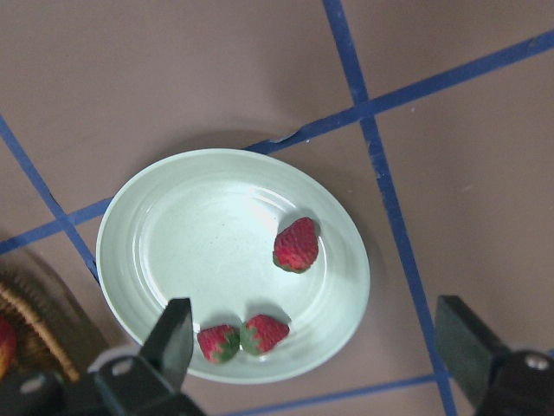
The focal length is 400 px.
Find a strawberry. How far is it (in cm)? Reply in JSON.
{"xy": [295, 247], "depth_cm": 26.6}
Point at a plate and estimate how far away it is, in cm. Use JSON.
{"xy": [189, 229], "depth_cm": 29.6}
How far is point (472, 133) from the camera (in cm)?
25.5
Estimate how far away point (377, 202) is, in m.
0.280
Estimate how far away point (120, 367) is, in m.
0.098
